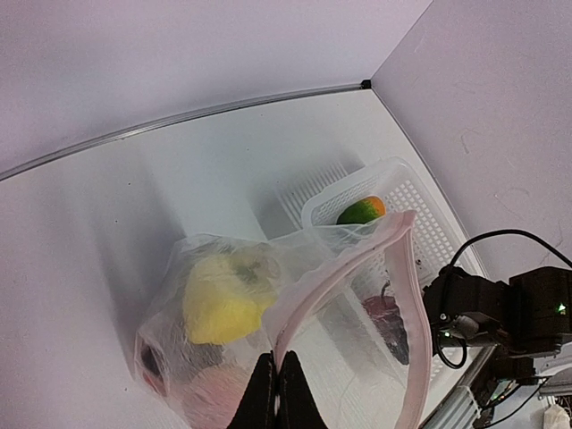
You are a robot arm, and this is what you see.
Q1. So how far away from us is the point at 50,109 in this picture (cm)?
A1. 34.9

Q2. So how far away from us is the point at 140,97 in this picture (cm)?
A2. 44.6

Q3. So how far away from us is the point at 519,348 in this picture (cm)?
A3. 20.5

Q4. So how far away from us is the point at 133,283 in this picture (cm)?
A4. 38.5

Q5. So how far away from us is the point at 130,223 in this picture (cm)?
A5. 41.6

